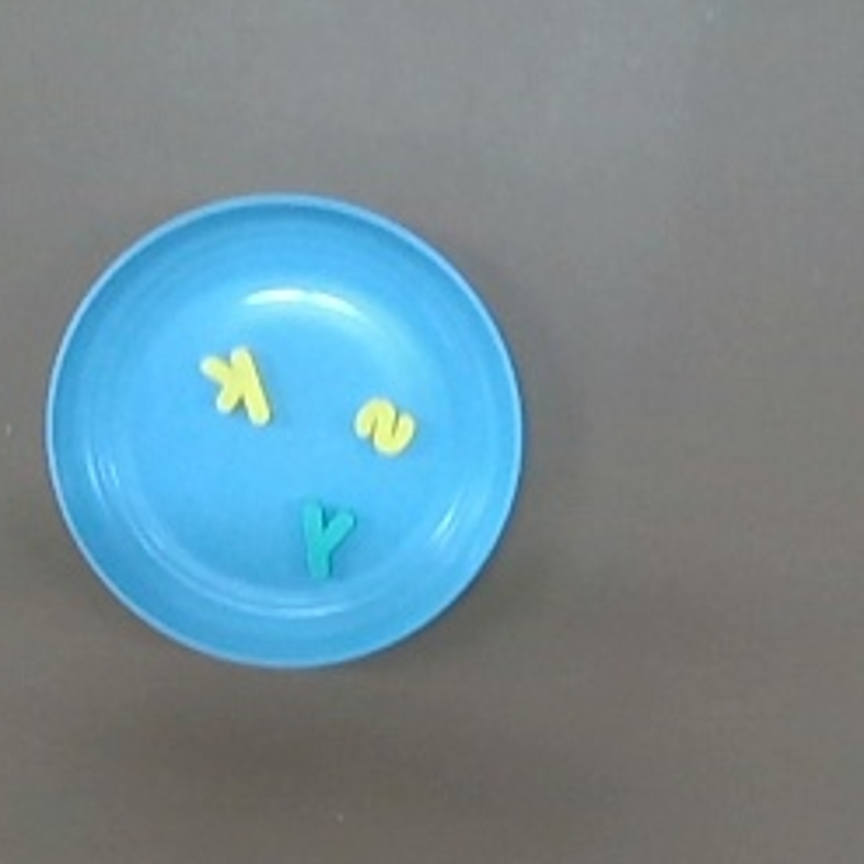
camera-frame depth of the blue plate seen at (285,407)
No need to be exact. Looks like 58 cm.
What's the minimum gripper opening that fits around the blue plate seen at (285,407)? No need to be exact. It measures about 20 cm.
